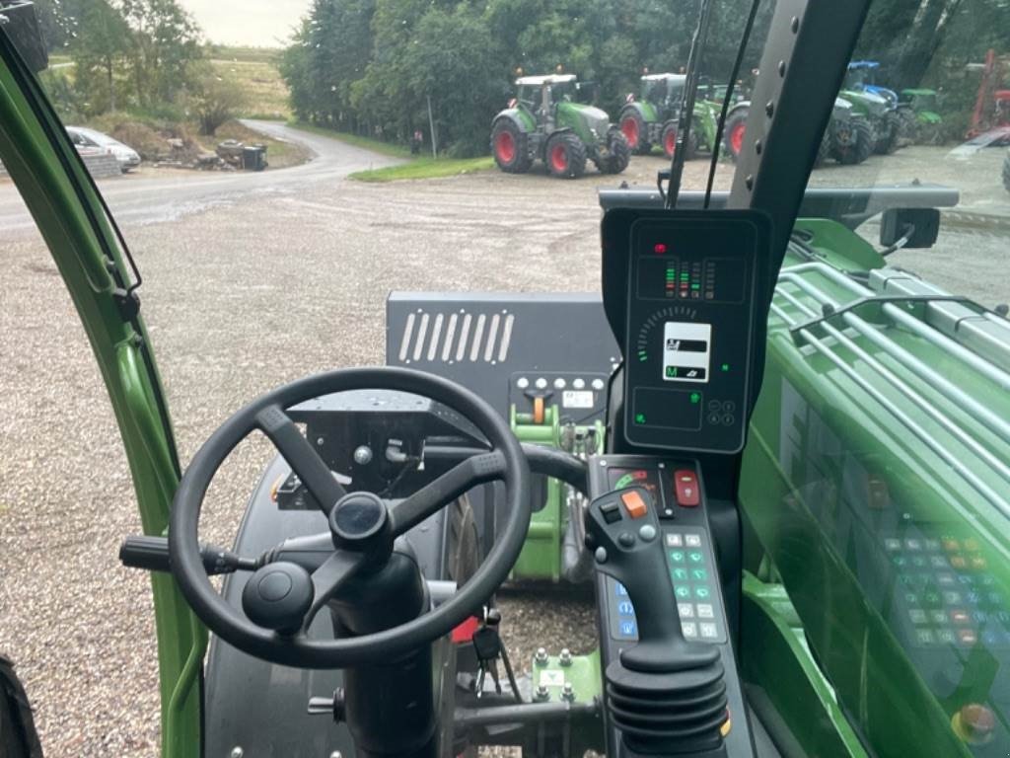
Input: What size is the joystick handle near column 642, row 580 along its longest edge?
Output: Probably 0.6 feet.
Input: To pick up the control panel bezel, how wide is it across?
Output: About 0.5 feet, judging by the image.
Input: What is the true length of the control panel bezel, not its size in pixels?
Output: Around 0.9 feet, longest side.
Input: Which has the larger depth value, the joystick handle near column 642, row 580 or the control panel bezel?
Output: The control panel bezel is the more distant one.
Input: Please compute the straight-line distance between the joystick handle near column 642, row 580 and the control panel bezel near column 691, row 329.
Output: 1.2 feet or so.
Input: Give me the width of the steering wheel near column 347, row 525, please.
Output: Close to 1.2 feet.
Input: Work out how far the steering wheel near column 347, row 525 is from the control lever near column 162, row 562.
Output: I'd say 0.8 feet.
Input: Verify: width of the control lever near column 162, row 562 > 0.05 feet?
Output: Yes
